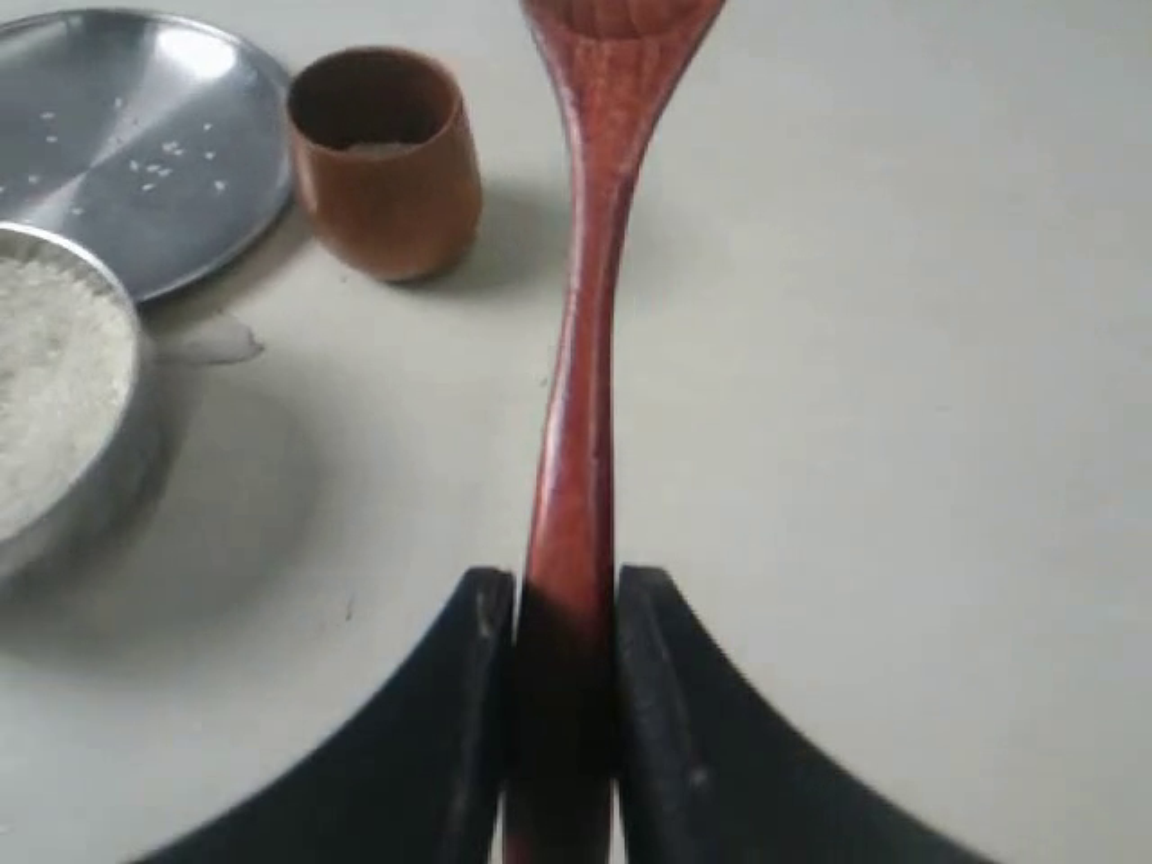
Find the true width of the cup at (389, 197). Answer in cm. Somewhere near 6.8 centimetres.
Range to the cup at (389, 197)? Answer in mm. Roughly 326 millimetres.
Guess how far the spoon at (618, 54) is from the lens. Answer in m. 0.129 metres, roughly.
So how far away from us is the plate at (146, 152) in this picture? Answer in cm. I'd say 41.9 centimetres.
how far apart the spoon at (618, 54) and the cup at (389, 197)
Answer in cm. Best guess: 21.2 centimetres.
